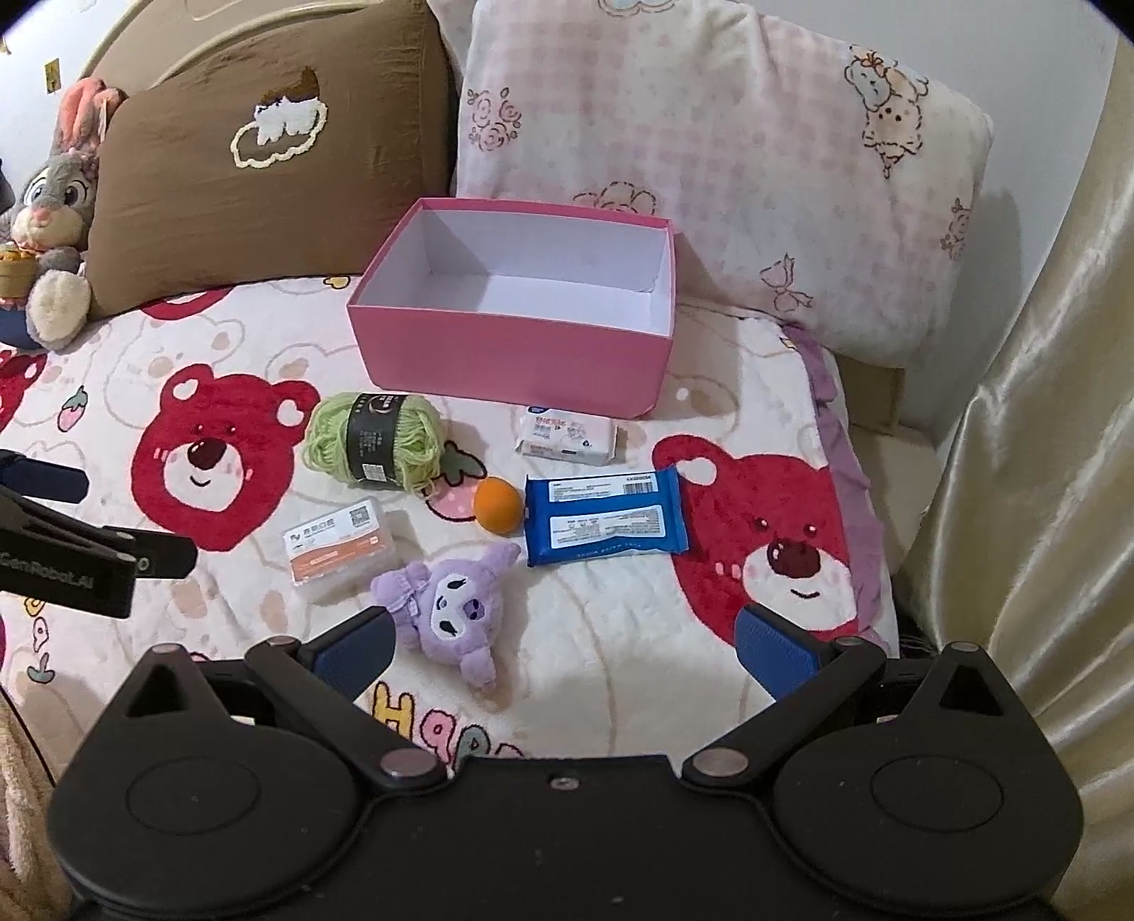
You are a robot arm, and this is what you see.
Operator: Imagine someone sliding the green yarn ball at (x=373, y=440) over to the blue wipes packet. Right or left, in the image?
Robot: right
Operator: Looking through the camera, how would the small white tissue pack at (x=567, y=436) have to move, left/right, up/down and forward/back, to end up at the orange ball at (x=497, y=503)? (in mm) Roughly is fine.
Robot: left: 55, then down: 58, then back: 53
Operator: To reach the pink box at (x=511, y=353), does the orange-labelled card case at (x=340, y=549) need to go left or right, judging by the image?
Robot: right
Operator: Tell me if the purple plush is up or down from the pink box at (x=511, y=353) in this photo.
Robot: down
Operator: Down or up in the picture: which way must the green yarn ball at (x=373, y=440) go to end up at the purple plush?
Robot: down
